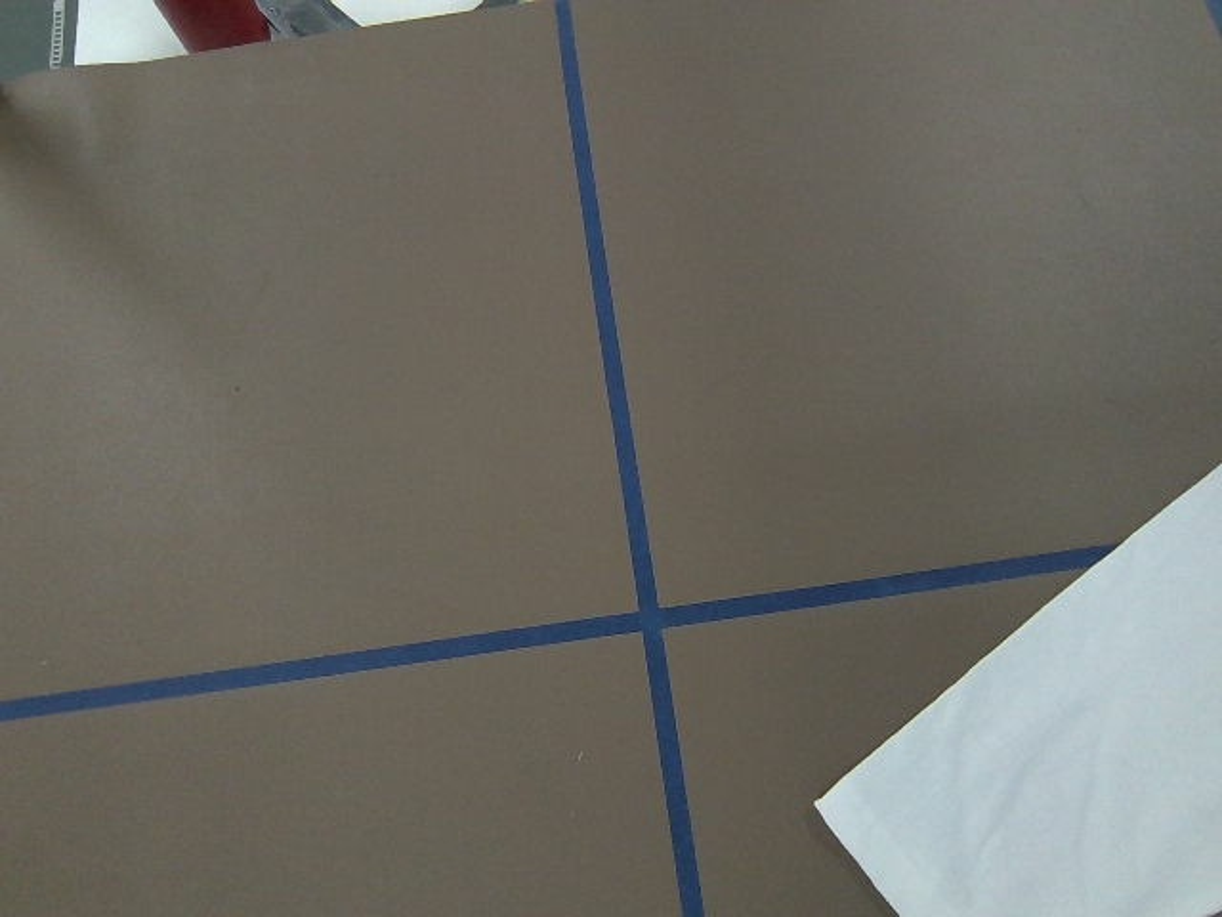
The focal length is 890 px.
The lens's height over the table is 45.1 centimeters.
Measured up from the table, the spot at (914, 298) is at 0.0 centimeters.
